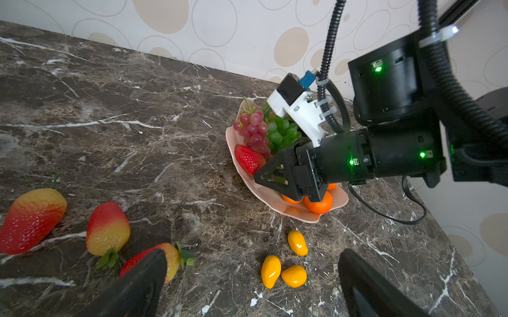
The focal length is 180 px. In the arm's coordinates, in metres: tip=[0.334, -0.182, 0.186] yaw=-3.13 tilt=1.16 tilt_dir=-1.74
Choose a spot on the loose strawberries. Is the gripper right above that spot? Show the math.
Loose strawberries: pixel (108, 229)
Going straight down, the gripper lands at: (195, 286)
Error right in the picture ≈ -0.108 m
Error up in the picture ≈ 0.046 m
Picture right, in the arm's axes = (cos(yaw), sin(yaw)) = (cos(-3.13), sin(-3.13)) = (-1.000, -0.012)
Picture up, in the arm's axes = (-sin(yaw), cos(yaw)) = (0.012, -1.000)
Move = error right × picture right + error up × picture up = -0.108 × (-1.000, -0.012) + 0.046 × (0.012, -1.000) = (0.109, -0.045) m
Goal = tip + move = (0.334, -0.182) + (0.109, -0.045) = (0.443, -0.227) m
Distance to move = √(0.109² + (-0.045)²) = 0.118 m
Lined up (within 0.02 m)? 0.118 ≥ 0.02, so no
